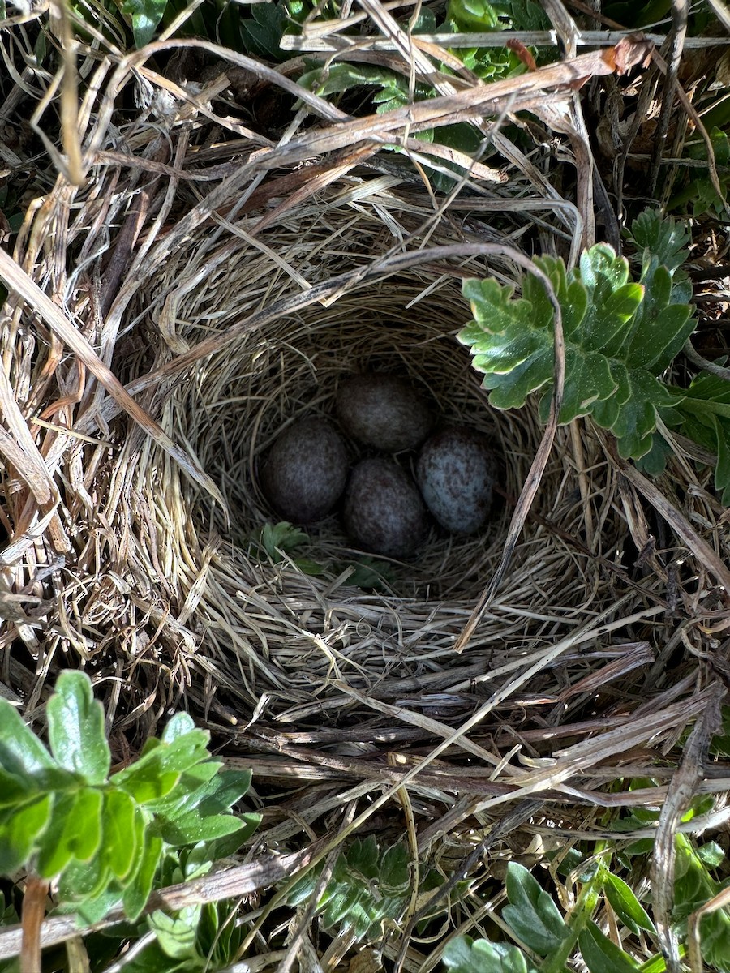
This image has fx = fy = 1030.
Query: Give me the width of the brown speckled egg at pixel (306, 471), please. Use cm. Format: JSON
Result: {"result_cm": 1.6}
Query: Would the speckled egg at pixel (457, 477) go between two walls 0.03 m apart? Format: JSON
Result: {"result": true}
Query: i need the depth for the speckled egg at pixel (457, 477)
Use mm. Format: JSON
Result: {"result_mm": 200}
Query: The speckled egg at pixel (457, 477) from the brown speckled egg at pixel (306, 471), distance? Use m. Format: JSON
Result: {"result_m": 0.030}
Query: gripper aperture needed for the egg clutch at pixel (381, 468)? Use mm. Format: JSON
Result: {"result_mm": 46}
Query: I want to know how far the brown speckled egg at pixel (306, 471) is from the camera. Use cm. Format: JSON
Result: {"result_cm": 20.3}
